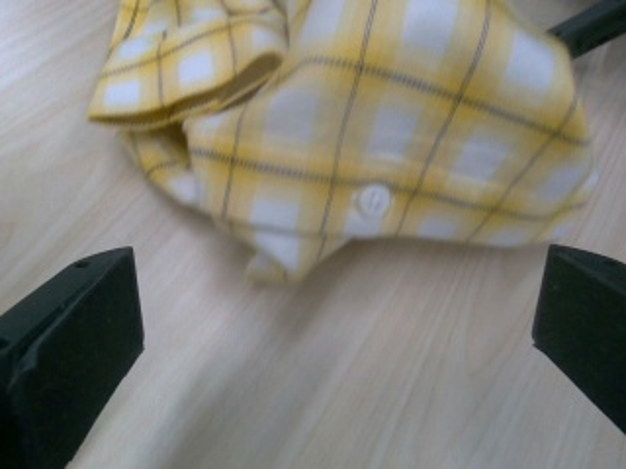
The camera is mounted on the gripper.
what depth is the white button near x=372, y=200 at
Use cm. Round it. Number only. 13
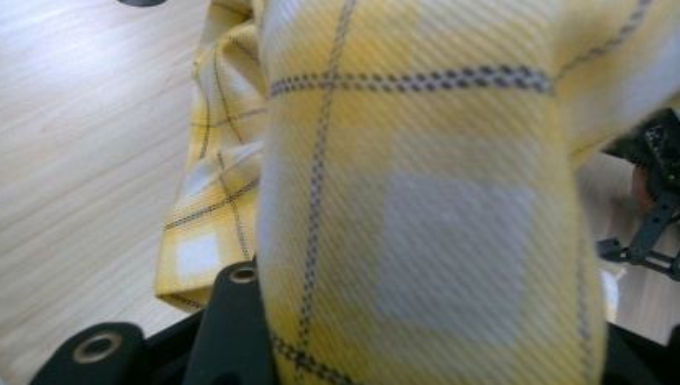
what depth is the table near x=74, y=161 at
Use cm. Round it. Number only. 22
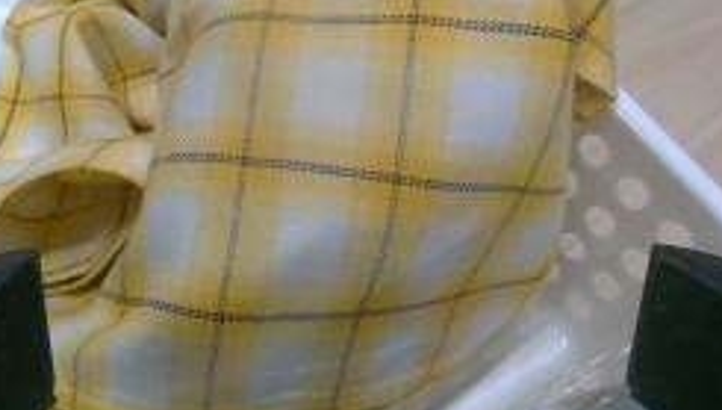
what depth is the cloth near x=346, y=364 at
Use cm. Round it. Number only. 14
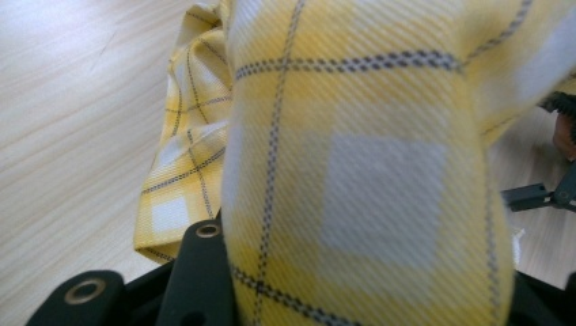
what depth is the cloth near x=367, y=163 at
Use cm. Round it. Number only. 5
